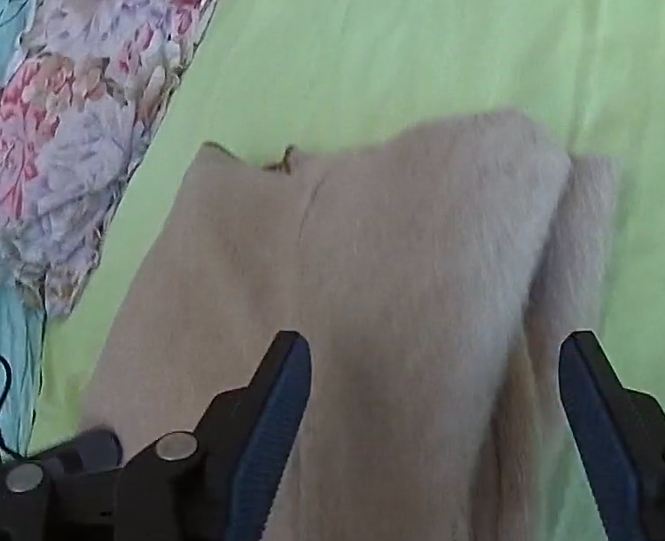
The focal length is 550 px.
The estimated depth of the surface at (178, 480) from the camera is 8 cm.
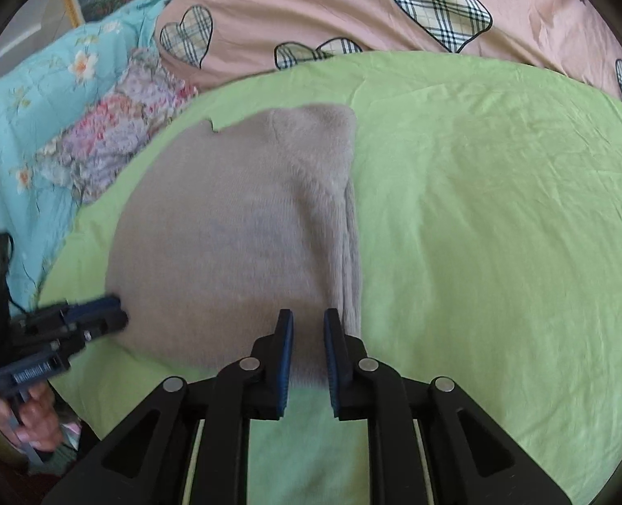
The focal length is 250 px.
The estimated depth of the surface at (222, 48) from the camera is 43 cm.
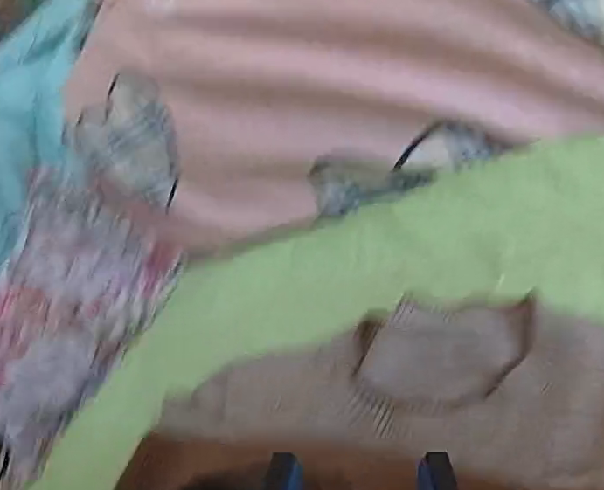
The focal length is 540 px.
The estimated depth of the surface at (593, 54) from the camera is 34 cm.
